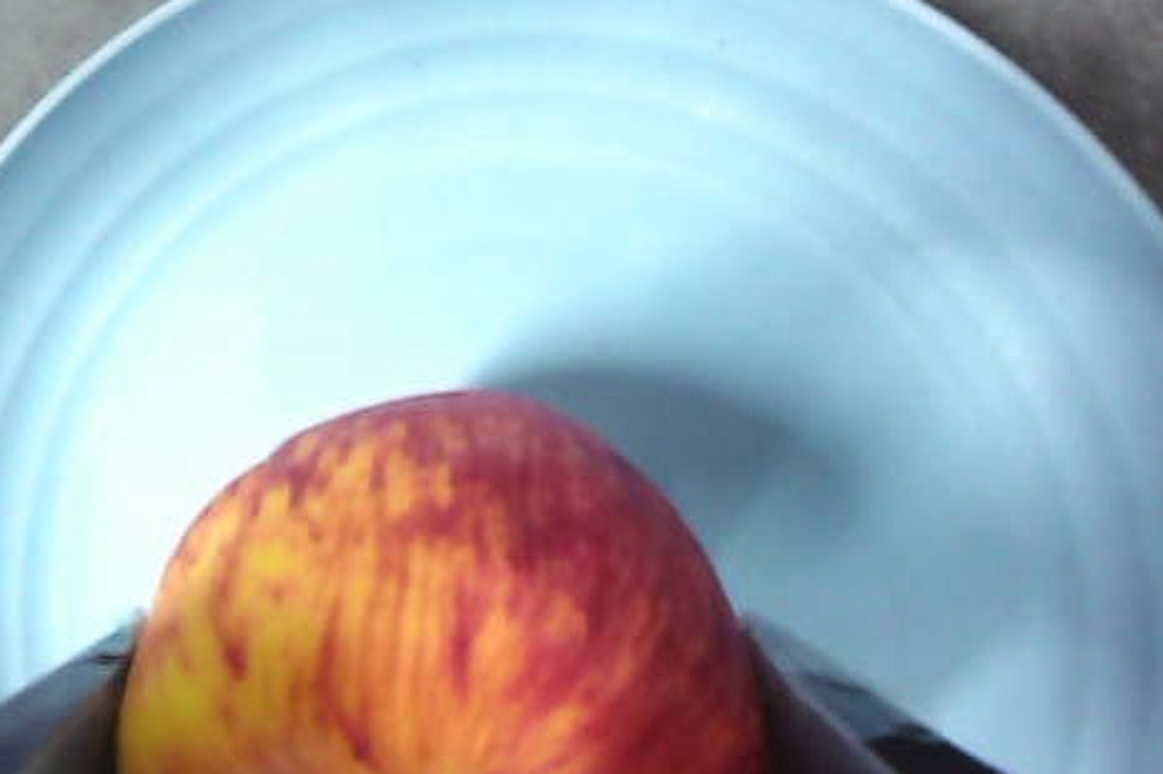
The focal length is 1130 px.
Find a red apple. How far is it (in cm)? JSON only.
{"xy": [442, 700], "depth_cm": 9.7}
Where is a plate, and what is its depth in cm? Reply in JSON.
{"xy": [655, 171], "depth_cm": 16.1}
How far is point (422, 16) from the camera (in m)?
0.16
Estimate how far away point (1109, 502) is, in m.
0.14
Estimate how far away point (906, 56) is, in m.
0.14
